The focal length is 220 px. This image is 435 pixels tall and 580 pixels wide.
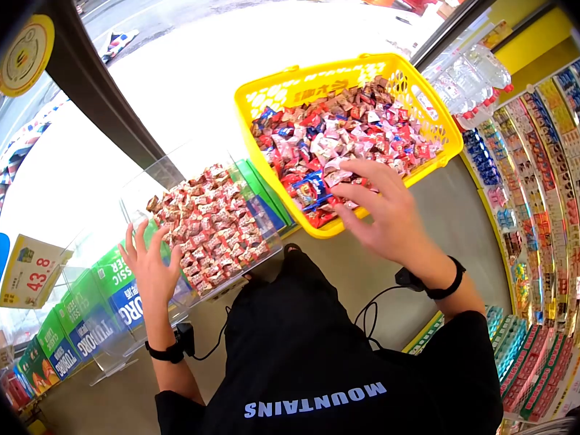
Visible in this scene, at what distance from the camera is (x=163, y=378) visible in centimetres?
28.1

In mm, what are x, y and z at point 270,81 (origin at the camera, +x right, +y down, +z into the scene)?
(-38, -251, 353)

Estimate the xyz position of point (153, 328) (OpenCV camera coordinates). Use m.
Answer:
(-0.238, 0.186, 0.294)

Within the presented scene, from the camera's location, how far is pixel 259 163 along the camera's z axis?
1.098 feet

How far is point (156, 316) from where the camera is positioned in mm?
298

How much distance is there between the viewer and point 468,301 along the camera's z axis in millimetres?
257

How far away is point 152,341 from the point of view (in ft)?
0.964

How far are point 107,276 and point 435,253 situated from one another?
29.55 inches

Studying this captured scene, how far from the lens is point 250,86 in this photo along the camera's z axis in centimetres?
33.8

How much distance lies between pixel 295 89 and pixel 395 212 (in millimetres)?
344

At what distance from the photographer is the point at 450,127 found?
40.9cm

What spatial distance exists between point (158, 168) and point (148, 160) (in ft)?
0.281

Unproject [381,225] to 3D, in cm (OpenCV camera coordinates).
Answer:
(10.1, 0.8, 23.1)

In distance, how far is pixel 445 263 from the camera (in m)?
0.253

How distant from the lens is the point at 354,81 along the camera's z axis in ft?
1.561
